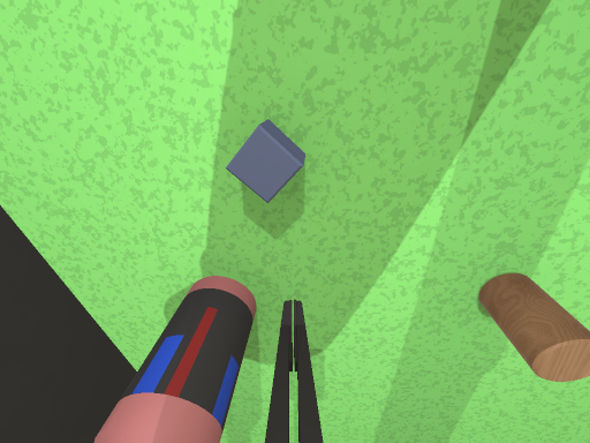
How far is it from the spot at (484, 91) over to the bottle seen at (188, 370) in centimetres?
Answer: 22.5
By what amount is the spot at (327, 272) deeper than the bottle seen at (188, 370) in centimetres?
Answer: 5.9
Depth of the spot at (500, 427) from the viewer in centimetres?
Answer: 28.3
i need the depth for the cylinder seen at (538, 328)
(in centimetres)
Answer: 15.1
